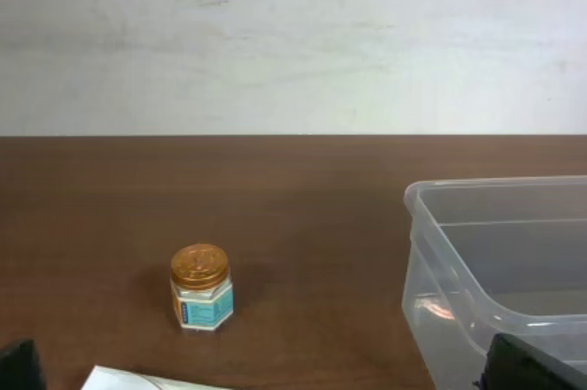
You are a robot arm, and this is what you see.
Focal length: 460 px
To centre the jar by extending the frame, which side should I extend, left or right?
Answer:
left
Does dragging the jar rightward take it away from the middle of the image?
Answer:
no
